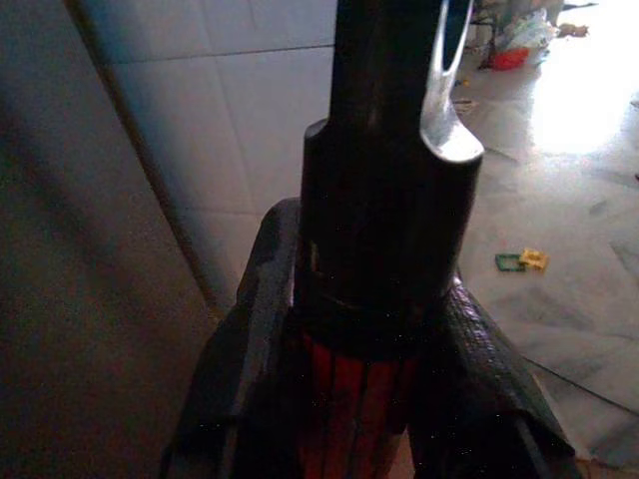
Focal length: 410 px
<question>Which is the far one, the surface at 104,274 or the surface at 461,309? Use a full sentence.</question>
<answer>Of the surface at 104,274 and the surface at 461,309, the one with the larger depth is the surface at 104,274.</answer>
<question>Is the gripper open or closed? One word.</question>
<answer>Closed</answer>
<question>Range to the surface at 348,304? Use a full sentence.</question>
<answer>Measured from the camera, the surface at 348,304 is 0.059 meters away.</answer>
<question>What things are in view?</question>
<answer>A dark tool with a metal shaft and a red lower part, black gripper fingers, a tiled wall, a shiny floor, small green and yellow pieces, and a clear bag with something red.</answer>
<question>Please tell me the depth of the white tiled wall at 249,121 as seen from the camera. Use a full sentence.</question>
<answer>From the lens, the white tiled wall at 249,121 is about 0.530 meters away.</answer>
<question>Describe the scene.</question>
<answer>Black gripper fingers hold a dark tool with a metal shaft and a red lower part, close to the camera. Behind it are a pale tiled wall and a shiny marbled floor lit by bright light. Small green and yellow pieces lie on the floor, with a clear bag and something red farther back.</answer>
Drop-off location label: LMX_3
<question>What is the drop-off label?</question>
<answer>The drop-off label is LMX_3.</answer>
